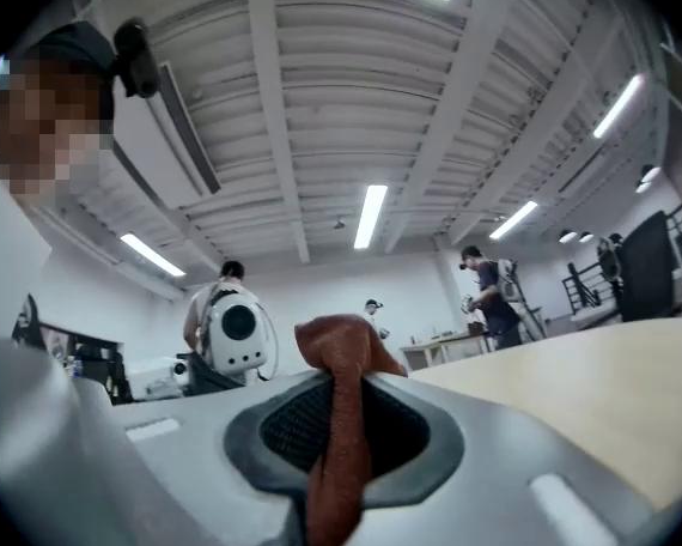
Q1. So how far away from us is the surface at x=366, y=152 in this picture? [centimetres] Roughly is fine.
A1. 203 cm or so.

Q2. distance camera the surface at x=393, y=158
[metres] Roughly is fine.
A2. The depth is 2.14 m.

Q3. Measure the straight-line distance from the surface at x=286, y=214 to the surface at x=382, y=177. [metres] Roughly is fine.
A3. Around 1.59 m.

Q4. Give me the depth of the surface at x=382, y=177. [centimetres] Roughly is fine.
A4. Approximately 242 cm.

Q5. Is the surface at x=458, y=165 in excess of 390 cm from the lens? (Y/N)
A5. N

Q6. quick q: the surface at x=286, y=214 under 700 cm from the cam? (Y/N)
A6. Y

